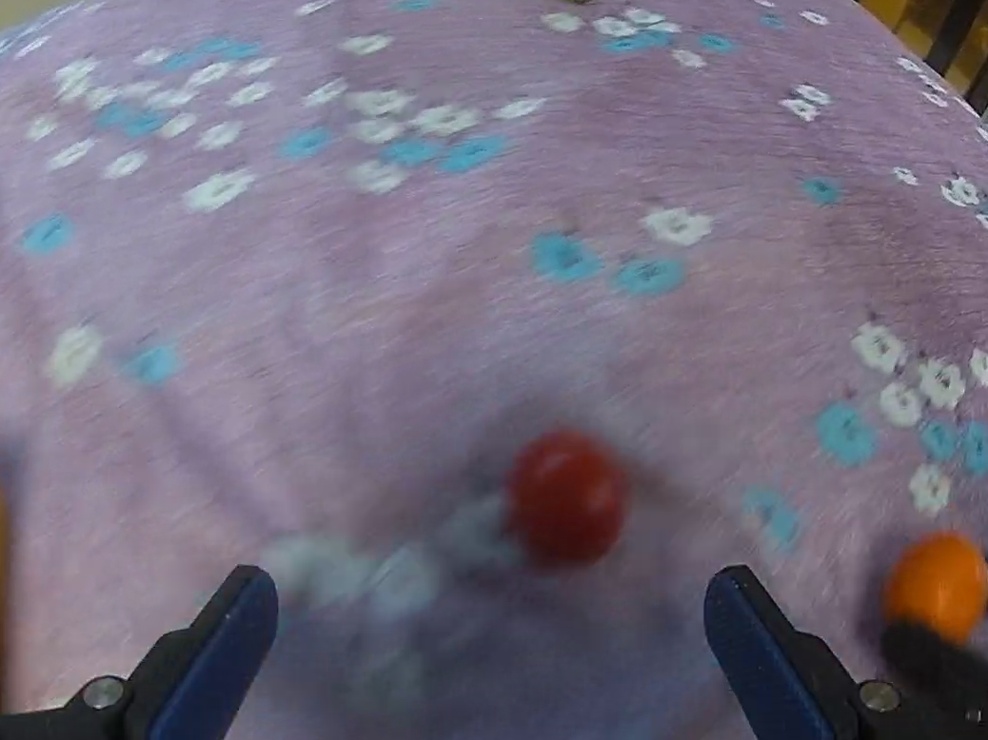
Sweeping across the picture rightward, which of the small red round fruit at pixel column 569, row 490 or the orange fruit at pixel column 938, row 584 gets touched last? the orange fruit
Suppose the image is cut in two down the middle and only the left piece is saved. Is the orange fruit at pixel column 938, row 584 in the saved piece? no
